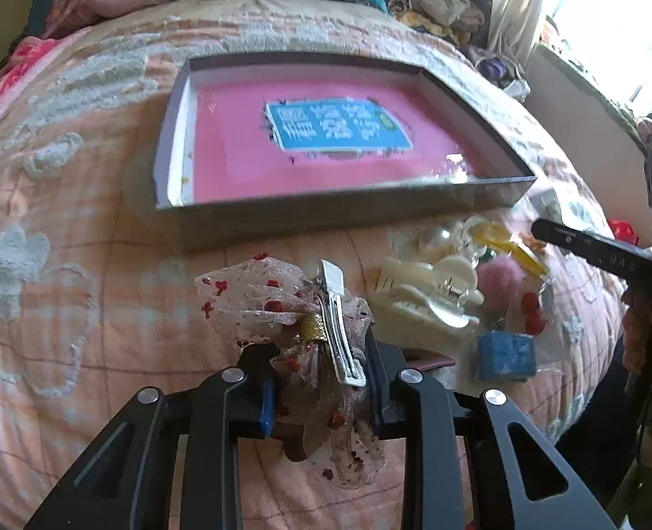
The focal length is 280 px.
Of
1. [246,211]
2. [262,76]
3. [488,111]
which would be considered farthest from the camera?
[488,111]

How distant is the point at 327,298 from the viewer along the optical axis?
106 mm

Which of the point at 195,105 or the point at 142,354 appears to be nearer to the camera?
the point at 142,354

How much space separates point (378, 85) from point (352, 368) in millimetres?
338

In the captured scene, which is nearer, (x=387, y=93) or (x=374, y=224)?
(x=374, y=224)

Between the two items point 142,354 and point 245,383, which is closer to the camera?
point 245,383

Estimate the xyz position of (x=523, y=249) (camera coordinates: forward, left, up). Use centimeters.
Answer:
(17.2, -14.7, 1.0)

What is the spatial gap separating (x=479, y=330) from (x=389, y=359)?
0.380ft

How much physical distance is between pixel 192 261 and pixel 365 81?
300 mm

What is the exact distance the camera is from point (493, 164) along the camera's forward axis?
247mm

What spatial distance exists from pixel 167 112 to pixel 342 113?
15.9 cm

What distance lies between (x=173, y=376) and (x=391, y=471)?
0.123 meters

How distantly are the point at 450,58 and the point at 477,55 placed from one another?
3.246ft

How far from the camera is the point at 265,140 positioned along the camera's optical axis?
204 mm

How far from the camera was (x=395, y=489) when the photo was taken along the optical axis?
0.113m

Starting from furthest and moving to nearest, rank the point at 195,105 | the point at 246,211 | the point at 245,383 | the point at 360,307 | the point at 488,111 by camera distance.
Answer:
the point at 488,111, the point at 195,105, the point at 246,211, the point at 360,307, the point at 245,383

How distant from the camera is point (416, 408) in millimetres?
66

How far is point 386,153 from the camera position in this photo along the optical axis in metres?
0.224

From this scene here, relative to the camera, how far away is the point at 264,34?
1.189 feet

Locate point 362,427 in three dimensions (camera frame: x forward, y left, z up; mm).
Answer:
(84, -12, -55)

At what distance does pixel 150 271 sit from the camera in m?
0.137

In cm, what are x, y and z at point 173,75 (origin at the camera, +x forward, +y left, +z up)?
(24.9, 18.6, 23.0)

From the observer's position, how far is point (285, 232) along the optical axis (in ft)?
0.524
